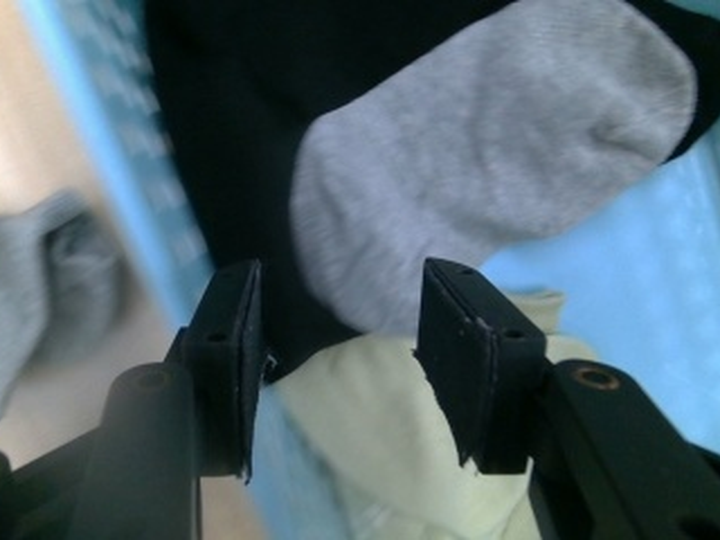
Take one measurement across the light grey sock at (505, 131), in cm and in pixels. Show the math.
Real span ~ 13.7 cm
Edges: (302, 269), (656, 29)
Span in pixels = sqrt((656 - 302)**2 + (269 - 29)**2) = 428 px
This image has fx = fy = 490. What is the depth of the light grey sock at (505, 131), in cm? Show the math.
Distance = focal length * real span / span in pixels = 490 * 13.7 / 428 = 15.7 cm
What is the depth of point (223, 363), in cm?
7.2
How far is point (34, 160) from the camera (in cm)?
18.8
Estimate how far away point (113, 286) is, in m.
0.172
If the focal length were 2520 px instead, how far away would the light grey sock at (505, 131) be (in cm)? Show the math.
Distance = focal length * real span / span in pixels = 2520 * 13.7 / 428 = 80.7 cm
